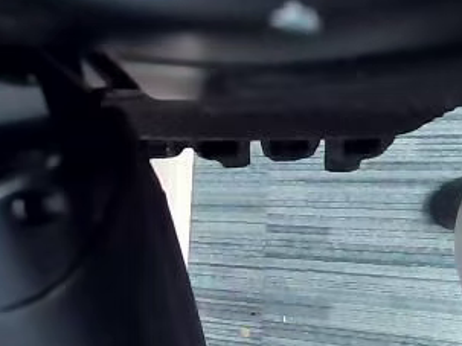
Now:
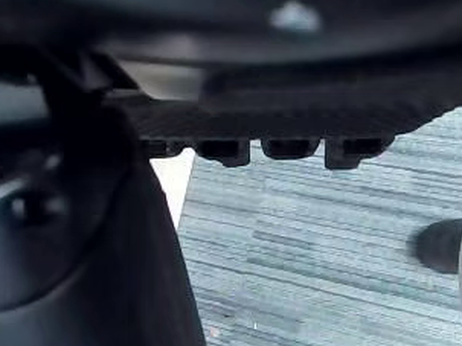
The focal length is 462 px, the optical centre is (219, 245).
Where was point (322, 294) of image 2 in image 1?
[346, 277]
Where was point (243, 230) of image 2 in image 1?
[255, 226]
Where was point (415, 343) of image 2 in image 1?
[447, 310]
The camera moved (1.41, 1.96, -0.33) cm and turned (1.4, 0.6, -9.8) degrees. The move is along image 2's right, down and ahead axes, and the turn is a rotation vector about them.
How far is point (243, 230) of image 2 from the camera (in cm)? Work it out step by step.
Same point in image 1: (255, 226)
Lens distortion: small
Without the rotation = (255, 226) rotated by (-1.4, -0.6, 9.8) degrees = (252, 243)
Disparity in y = 243 − 230 = 13 px
Pixels from centre = 243 − 245 = -2 px
Depth = (focal length × move down − pixels from centre × move ahead) / disparity = (462 × 1.96 − (-2) × (-0.33)) / 13 = (905.52 − 0.66) / 13 = 904.86 / 13 = 69.6 cm
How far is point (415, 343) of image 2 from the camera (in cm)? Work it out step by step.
Same point in image 1: (447, 310)
Lens distortion: small
Without the rotation = (447, 310) rotated by (-1.4, -0.6, 9.8) degrees = (427, 359)
Disparity in y = 359 − 343 = 16 px
Pixels from centre = 359 − 245 = 114 px
Depth = (focal length × move down − pixels from centre × move ahead) / disparity = (462 × 1.96 − 114 × (-0.33)) / 16 = (905.52 − (-37.62)) / 16 = 943.14 / 16 = 58.9 cm
